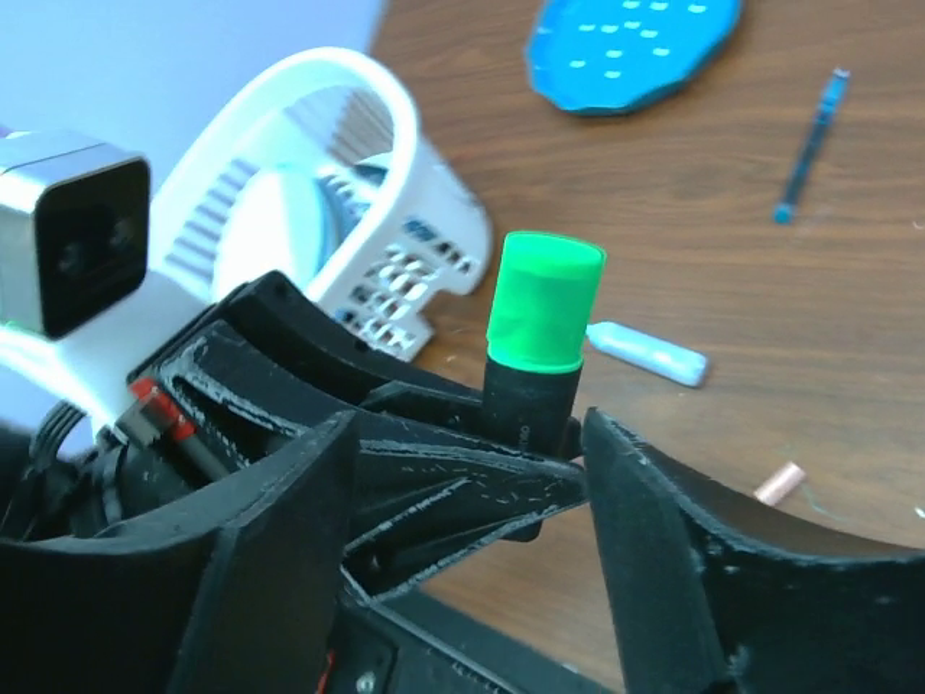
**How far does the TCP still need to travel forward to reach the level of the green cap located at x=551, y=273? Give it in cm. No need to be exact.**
3 cm

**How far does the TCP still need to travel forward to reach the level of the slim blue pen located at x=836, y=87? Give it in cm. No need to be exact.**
32 cm

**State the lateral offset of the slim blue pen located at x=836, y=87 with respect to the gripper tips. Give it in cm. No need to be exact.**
Right 26 cm

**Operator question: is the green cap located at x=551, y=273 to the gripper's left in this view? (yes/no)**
No

